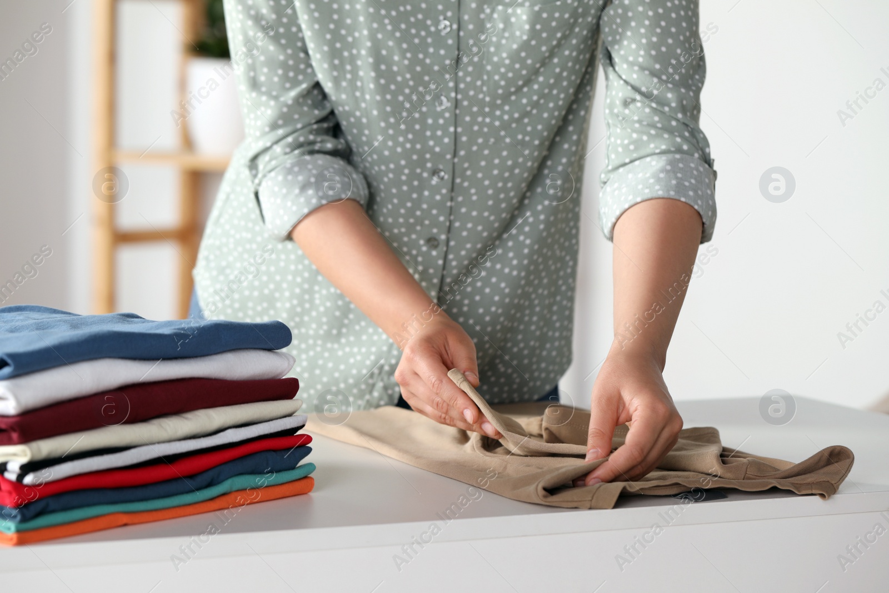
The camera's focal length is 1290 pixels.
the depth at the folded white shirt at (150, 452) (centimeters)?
It's roughly 120 centimeters from the lens.
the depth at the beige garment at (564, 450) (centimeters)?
It's roughly 138 centimeters from the lens.
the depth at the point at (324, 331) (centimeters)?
It's roughly 186 centimeters from the lens.
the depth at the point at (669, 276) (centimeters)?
It's roughly 152 centimeters from the lens.
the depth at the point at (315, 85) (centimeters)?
It's roughly 174 centimeters from the lens.
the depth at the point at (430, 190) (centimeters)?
It's roughly 177 centimeters from the lens.
